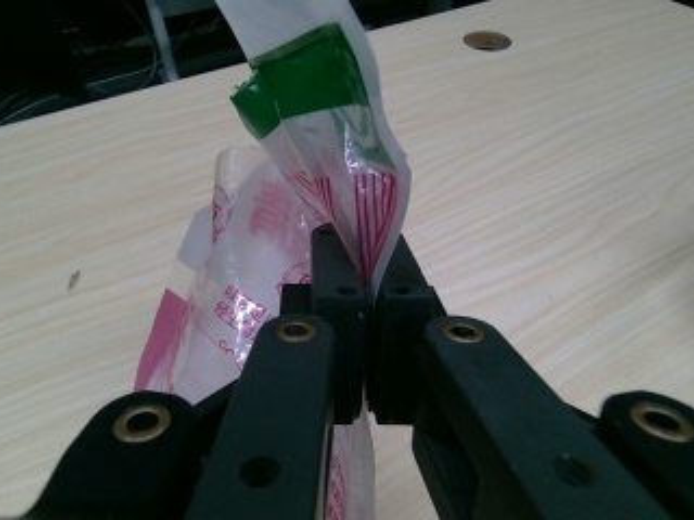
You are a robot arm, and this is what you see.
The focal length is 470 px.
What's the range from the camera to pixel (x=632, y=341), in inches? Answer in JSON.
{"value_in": 10.3}

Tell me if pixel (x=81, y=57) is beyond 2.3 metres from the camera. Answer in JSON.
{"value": false}

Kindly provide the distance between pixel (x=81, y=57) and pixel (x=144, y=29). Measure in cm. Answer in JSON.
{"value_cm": 32.4}

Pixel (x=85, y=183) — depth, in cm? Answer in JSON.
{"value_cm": 34.7}

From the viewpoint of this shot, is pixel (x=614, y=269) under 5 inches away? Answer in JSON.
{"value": false}

